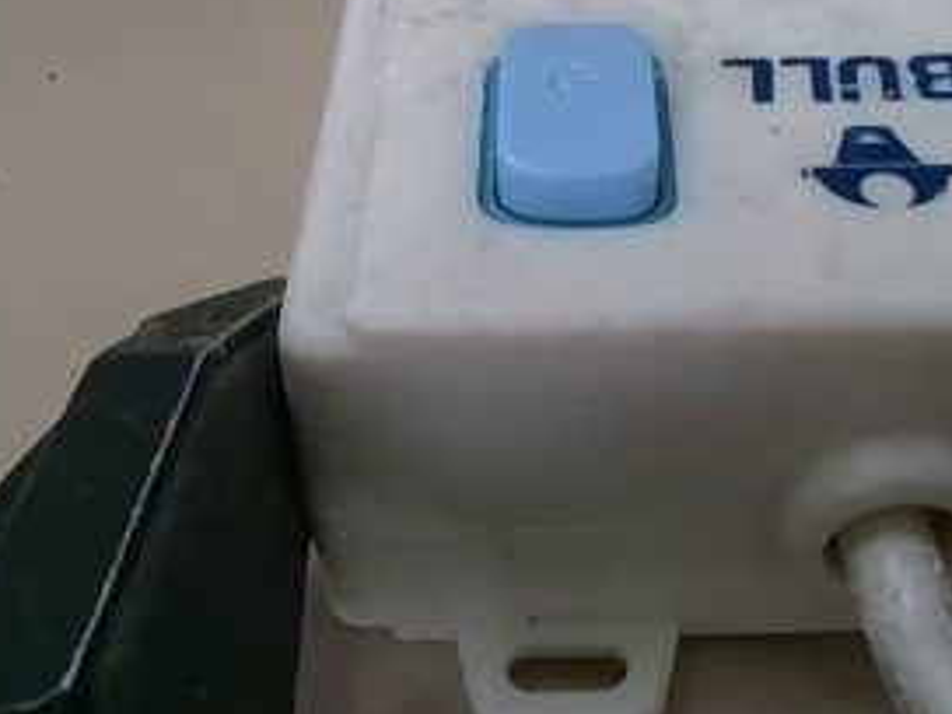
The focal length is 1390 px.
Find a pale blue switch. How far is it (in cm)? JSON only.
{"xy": [568, 127], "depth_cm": 8.6}
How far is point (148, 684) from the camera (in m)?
0.063
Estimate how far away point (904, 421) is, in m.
0.083
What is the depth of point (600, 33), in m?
0.093
